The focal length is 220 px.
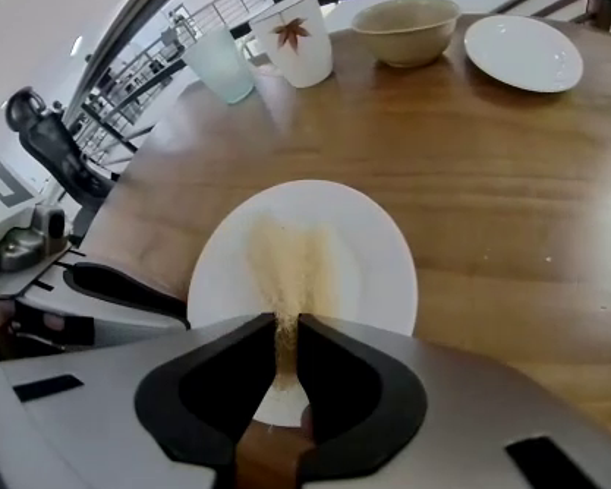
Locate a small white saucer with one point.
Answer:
(525,51)

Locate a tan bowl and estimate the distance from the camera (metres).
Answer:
[409,30], 0.124 metres

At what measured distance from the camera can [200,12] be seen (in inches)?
99.71

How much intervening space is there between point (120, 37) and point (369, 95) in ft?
2.53

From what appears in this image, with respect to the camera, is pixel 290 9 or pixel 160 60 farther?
pixel 160 60

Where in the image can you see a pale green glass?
[220, 63]

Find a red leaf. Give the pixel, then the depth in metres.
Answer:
(292,35), 0.156 metres

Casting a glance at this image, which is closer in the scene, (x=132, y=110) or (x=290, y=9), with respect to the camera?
(x=290, y=9)

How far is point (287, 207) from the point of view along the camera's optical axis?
0.509 feet

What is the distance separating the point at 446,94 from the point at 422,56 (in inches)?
1.99

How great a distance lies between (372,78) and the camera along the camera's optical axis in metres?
0.19

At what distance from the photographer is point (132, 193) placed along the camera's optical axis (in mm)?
304

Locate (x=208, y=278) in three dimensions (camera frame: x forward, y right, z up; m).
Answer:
(0.158, -0.071, -0.027)

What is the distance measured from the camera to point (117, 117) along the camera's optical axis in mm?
2723

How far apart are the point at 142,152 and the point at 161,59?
14.543ft

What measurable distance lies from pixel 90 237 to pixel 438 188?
1.758ft

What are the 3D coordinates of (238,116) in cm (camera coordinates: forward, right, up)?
(25.7, -9.0, 17.0)

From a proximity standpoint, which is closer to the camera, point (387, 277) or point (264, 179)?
point (387, 277)

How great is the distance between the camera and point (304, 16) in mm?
143

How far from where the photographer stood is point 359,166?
155 millimetres

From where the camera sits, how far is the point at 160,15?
89.06 inches
